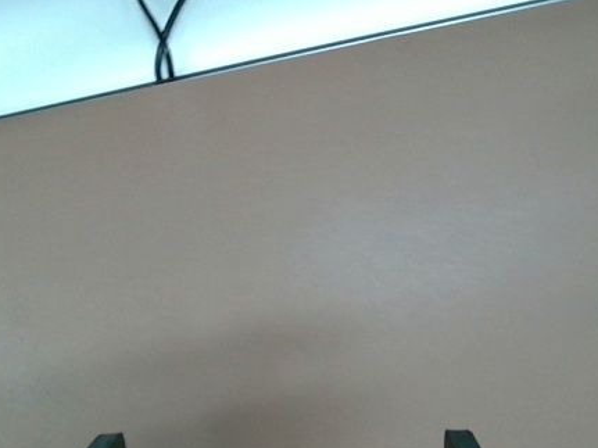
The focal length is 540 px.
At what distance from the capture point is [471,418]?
0.45m

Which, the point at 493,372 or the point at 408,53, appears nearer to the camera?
the point at 493,372

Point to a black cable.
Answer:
(164,42)

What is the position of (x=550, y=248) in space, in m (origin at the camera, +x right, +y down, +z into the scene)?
(0.222, 0.022, 0.465)

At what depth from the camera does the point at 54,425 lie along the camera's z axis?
470 mm

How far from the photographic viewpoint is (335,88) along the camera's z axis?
496mm

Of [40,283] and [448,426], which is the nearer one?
[448,426]

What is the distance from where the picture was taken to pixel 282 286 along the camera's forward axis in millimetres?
475

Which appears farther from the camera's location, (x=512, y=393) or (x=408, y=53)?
(x=408, y=53)

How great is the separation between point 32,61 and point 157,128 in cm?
12.5

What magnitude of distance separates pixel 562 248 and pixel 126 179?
39.6 cm

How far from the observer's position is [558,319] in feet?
1.50

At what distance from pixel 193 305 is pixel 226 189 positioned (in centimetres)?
10.8

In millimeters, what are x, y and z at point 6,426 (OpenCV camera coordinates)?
(-257, 178, 472)

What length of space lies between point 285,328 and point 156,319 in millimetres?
115

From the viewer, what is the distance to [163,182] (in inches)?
19.44

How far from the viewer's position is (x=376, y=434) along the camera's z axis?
452 millimetres

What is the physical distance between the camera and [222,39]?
0.49 m
